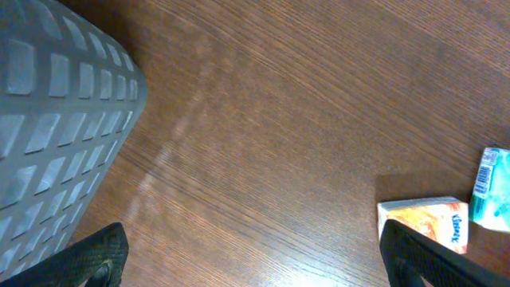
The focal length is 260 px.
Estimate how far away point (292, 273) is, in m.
0.289
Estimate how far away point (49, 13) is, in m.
0.137
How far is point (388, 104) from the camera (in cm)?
26.2
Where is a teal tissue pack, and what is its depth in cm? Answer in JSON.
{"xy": [489, 206], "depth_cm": 24.0}
